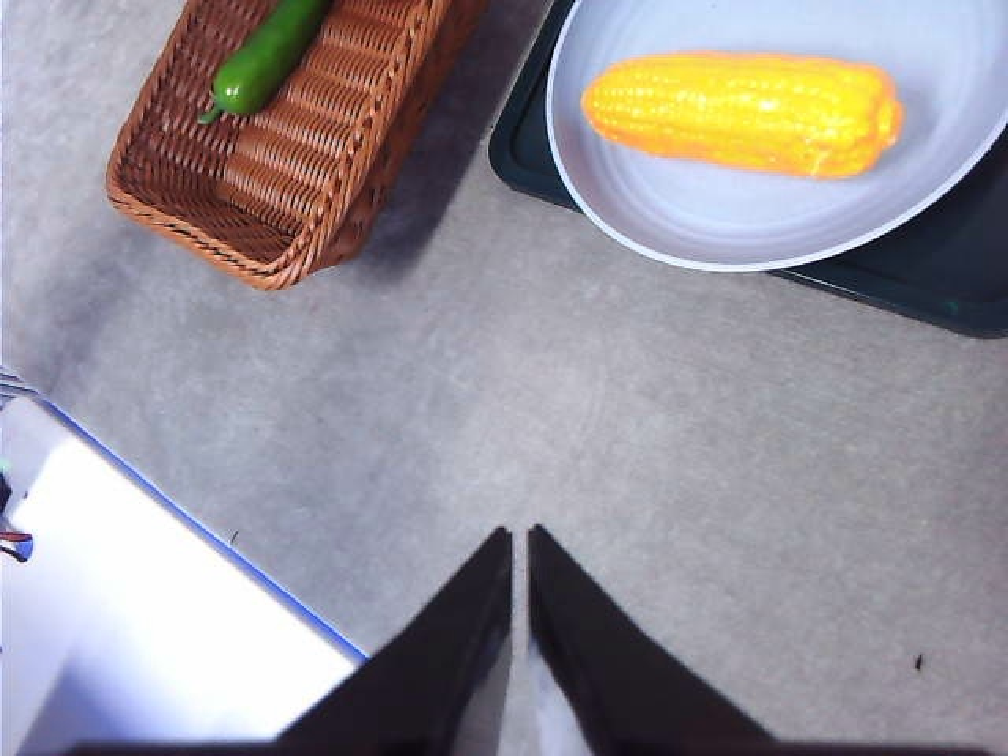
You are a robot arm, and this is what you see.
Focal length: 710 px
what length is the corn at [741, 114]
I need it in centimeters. 13.5 cm
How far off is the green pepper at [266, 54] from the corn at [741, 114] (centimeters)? 30.7 cm
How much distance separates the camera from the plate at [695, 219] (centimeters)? 32.7 cm
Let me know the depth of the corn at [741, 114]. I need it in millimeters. 284 mm
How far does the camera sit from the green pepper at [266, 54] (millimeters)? 443 mm
